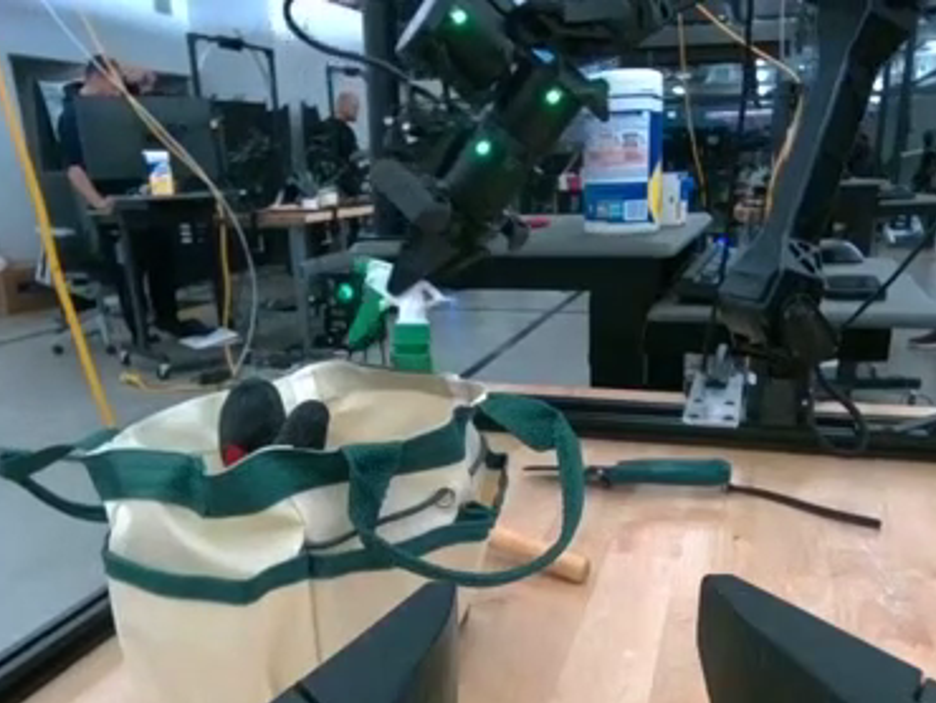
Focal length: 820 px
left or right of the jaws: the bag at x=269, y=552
Left
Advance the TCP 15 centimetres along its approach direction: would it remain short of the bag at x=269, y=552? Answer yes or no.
Yes
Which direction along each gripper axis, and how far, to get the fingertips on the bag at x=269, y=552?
Left by 10.0 centimetres, down by 8.6 centimetres and forward by 19.1 centimetres
